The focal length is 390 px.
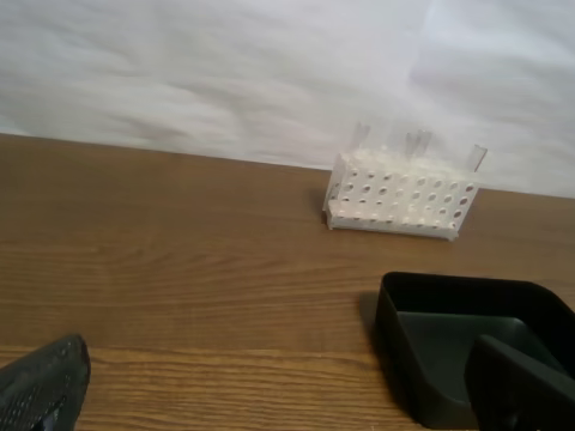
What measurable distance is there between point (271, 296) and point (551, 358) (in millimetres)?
266

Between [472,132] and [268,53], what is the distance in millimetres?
365

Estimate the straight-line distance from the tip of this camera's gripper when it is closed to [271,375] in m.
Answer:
0.216

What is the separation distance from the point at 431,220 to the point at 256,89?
1.032 feet

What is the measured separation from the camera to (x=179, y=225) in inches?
17.51

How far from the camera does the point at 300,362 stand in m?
0.309

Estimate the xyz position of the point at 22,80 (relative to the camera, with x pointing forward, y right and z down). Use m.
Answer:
(0.543, -0.383, -0.194)

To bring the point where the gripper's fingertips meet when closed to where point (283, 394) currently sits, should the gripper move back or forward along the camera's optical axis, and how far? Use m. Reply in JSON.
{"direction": "forward", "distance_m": 0.185}

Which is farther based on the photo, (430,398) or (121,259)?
(121,259)

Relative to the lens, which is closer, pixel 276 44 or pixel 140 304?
pixel 140 304

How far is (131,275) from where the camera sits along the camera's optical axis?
14.17 inches

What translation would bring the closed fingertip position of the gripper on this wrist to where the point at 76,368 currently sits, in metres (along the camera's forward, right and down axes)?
(-0.007, -0.047, 0.000)

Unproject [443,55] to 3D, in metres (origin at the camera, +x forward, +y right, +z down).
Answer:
(0.587, 0.235, -0.240)

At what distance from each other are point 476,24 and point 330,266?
0.428 meters

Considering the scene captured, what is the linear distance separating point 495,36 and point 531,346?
44.8 centimetres

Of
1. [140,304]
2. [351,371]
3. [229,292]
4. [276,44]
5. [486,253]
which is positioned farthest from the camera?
[276,44]

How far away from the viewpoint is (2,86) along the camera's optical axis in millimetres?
546

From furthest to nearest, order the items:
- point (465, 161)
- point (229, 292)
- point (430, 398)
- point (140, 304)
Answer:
point (465, 161)
point (229, 292)
point (140, 304)
point (430, 398)

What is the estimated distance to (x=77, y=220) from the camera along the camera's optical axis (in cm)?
42.0

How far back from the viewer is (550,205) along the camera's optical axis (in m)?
0.709

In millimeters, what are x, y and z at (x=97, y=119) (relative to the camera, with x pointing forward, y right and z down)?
(581, -290, -147)

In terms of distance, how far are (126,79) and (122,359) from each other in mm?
426

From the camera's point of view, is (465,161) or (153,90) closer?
(153,90)

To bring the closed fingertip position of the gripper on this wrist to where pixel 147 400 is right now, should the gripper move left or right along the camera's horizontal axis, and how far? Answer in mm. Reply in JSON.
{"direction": "left", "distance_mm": 92}

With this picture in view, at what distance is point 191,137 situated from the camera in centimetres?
61.1

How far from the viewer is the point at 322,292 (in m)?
0.388

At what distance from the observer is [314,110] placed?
0.610 metres
